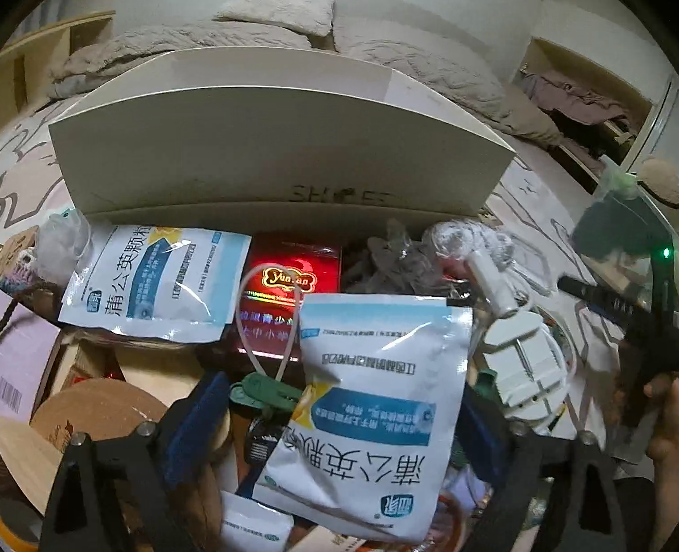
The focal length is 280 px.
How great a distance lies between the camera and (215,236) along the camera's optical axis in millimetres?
134

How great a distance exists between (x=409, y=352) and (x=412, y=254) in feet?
0.28

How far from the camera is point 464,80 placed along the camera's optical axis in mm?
713

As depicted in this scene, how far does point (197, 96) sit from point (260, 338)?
0.12m

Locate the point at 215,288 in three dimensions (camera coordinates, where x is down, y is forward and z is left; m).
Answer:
(0.005, 0.115, 0.056)

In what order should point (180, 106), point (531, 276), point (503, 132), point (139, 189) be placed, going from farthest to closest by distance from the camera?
point (503, 132) > point (531, 276) > point (139, 189) > point (180, 106)

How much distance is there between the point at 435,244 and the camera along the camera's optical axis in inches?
7.01

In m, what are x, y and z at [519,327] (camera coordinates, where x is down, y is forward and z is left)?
(0.028, 0.133, -0.105)

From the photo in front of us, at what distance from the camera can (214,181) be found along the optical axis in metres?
0.14

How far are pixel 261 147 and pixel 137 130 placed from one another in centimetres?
7.0

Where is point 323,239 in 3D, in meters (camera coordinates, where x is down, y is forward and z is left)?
(-0.024, 0.180, 0.010)

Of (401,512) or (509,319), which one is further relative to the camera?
(509,319)

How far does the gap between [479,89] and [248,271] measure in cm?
106.1

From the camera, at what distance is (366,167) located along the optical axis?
156 mm

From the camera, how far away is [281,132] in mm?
127

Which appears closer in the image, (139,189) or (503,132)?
(139,189)

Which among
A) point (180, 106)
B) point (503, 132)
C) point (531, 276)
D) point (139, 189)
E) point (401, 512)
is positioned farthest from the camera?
point (503, 132)

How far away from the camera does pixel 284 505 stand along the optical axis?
78 millimetres

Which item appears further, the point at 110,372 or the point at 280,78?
the point at 280,78

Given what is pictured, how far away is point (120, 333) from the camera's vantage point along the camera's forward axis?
91 millimetres

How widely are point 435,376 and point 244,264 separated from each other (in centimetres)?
10.2

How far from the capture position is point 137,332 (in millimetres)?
95

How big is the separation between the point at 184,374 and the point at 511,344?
6.84 inches
